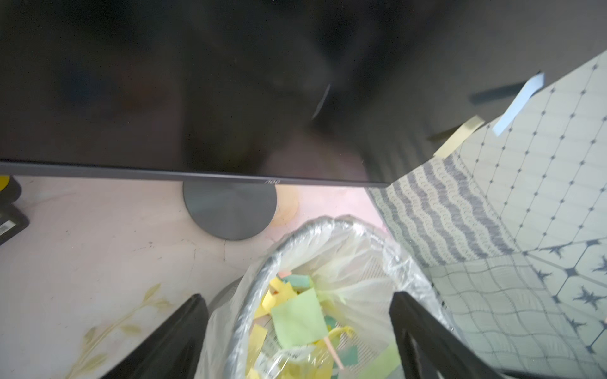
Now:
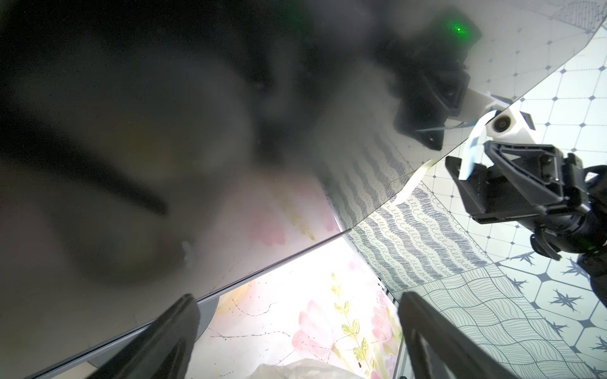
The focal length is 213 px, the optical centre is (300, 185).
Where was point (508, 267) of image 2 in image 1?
[535, 257]
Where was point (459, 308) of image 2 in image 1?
[477, 292]
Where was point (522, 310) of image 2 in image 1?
[541, 302]
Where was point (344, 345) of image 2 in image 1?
hidden
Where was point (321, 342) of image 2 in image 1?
hidden
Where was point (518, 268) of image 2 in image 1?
[546, 259]
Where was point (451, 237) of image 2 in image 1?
[482, 221]
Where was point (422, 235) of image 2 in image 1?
[453, 217]
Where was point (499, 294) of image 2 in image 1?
[521, 284]
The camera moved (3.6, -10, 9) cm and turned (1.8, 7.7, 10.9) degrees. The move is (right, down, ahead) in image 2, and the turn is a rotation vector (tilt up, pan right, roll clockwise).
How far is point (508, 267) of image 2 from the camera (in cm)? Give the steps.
Match in image 1: (535, 257)
Lens distortion: small
Without the rotation = (535, 257) rotated by (-1.8, -7.7, -10.9) degrees = (489, 217)
Shift in y = 217 − 267 = -50 px
Pixels from centre = 217 − 185 = 32 px
Depth = (focal length × move down − pixels from centre × move ahead) / shift = (213 × (-10) − 32 × 9) / (-50) = (-2130 − 288) / (-50) = -2418 / (-50) = 48.4 cm
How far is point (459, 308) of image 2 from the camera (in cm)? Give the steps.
Match in image 1: (477, 292)
Lens distortion: small, but non-square pixels can throw off triangulation
Estimated depth ≈ 58.7 cm
